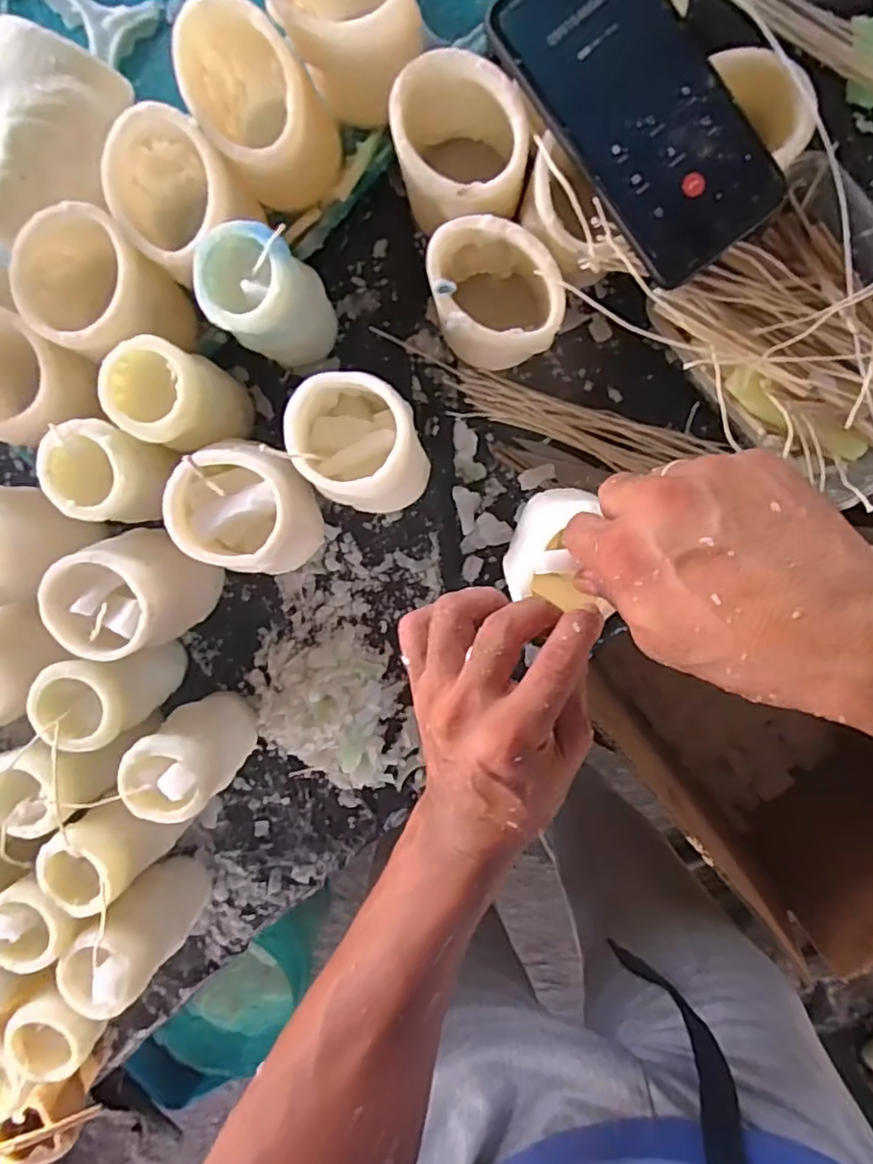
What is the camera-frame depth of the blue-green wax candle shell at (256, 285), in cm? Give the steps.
Edges: (204, 237), (325, 359)
Actual span across the view ≈ 9.8 cm
Apparent span = √((325 − 204)² + (359 − 237)²) = 172 px
Focal length ≈ 630 px
Distance from the camera = focal length × actual span ÷ apparent span = 630 × 9.8 ÷ 172 = 35.9 cm
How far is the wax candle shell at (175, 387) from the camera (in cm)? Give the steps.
Edges: (100, 367), (250, 433)
Actual span across the view ≈ 9.5 cm
Apparent span = √((250 − 100)² + (433 − 367)²) = 164 px
Distance from the camera = focal length × actual span ÷ apparent span = 630 × 9.5 ÷ 164 = 36.5 cm
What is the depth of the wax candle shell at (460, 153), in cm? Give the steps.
Edges: (431, 49), (431, 233)
Actual span across the view ≈ 10.3 cm
Apparent span = 233 − 49 = 184 px
Distance from the camera = focal length × actual span ÷ apparent span = 630 × 10.3 ÷ 184 = 35.3 cm
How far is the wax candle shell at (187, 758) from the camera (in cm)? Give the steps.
Edges: (131, 813), (246, 702)
Actual span across the view ≈ 10.3 cm
Apparent span = √((246 − 131)² + (813 − 702)²) = 160 px
Distance from the camera = focal length × actual span ÷ apparent span = 630 × 10.3 ÷ 160 = 40.6 cm
